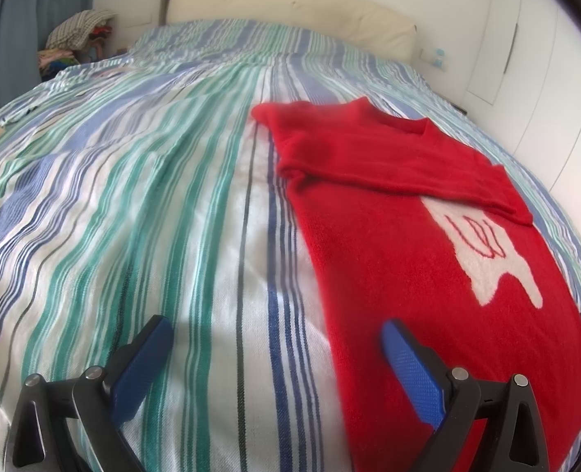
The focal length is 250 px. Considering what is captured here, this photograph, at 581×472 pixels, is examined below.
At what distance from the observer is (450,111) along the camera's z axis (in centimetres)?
75.9

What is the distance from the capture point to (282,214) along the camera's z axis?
0.148m

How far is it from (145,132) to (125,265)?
0.160 meters

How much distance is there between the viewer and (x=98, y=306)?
84 millimetres

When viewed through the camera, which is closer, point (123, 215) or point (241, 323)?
point (241, 323)

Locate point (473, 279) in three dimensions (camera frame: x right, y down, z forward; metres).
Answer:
(0.128, 0.029, 0.141)

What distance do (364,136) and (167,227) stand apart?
0.220 meters

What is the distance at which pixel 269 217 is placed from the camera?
0.475 feet

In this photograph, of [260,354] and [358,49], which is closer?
[260,354]

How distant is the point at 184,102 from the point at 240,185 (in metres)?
0.190

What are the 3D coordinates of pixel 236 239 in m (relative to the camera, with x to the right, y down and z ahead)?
(-0.028, 0.002, 0.128)

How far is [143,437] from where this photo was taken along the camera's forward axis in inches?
2.17

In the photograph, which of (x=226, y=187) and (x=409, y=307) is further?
(x=226, y=187)

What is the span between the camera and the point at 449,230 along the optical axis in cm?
17.5

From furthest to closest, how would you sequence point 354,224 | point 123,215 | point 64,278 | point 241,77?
point 241,77, point 354,224, point 123,215, point 64,278

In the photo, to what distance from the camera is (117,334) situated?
0.080m

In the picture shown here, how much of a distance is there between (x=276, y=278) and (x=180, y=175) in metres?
0.100

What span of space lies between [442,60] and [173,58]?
1.841m

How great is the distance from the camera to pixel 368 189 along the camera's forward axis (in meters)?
0.187

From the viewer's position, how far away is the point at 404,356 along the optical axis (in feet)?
0.269

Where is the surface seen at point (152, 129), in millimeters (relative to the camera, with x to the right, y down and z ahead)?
(-132, -106, 205)

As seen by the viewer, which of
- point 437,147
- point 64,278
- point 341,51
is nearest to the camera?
point 64,278

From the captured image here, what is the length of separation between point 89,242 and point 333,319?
0.132 meters
